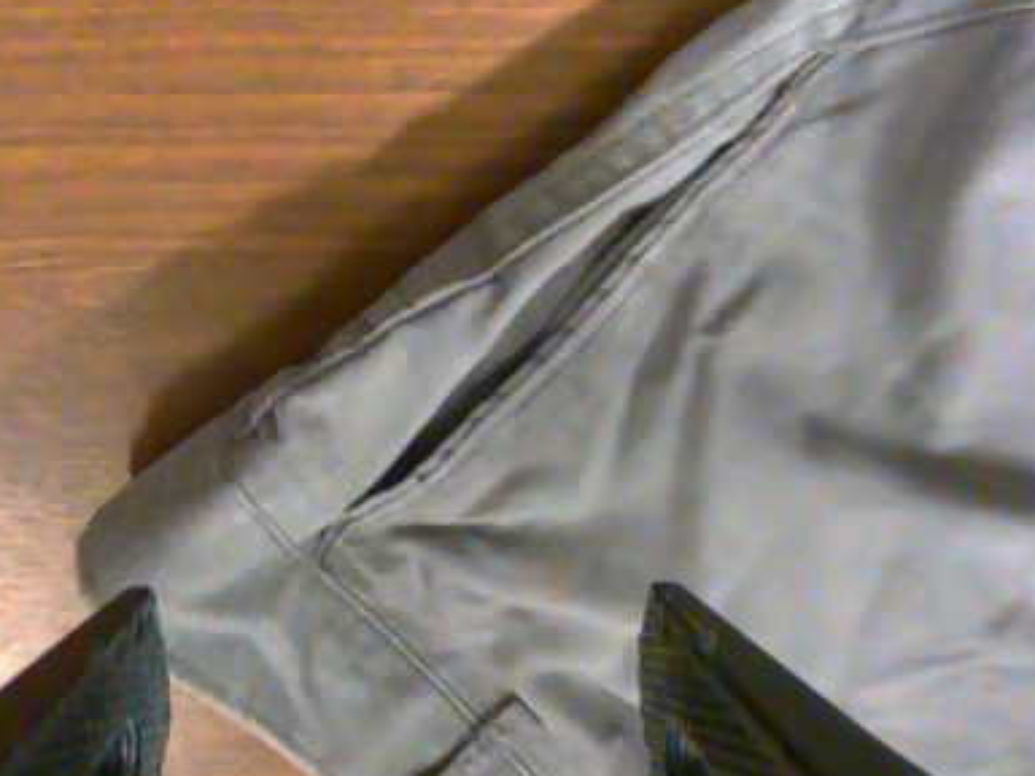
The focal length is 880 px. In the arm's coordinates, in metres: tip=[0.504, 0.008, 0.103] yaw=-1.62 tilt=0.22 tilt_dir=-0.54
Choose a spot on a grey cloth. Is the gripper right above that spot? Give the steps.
Grey cloth: at (799, 370)
Where the gripper would land: (357, 359)
Error right in the image: about 0.111 m
Error up in the image: about -0.010 m
Image right, in the arm's axes = (cos(yaw), sin(yaw)) = (cos(-1.62), sin(-1.62)) = (-0.049, -0.999)
Image up, in the arm's axes = (-sin(yaw), cos(yaw)) = (0.999, -0.049)
Move = error right * image right + error up * image up = 0.111 * (-0.049, -0.999) + (-0.010) * (0.999, -0.049) = (-0.015, -0.110) m
New position = tip + move = (0.504, 0.008) + (-0.015, -0.110) = (0.489, -0.102) m
Length of the move = sqrt((-0.015)^2 + (-0.110)^2) = 0.111 m
Lined up (within 0.02 m)? 0.111 >= 0.02, so no
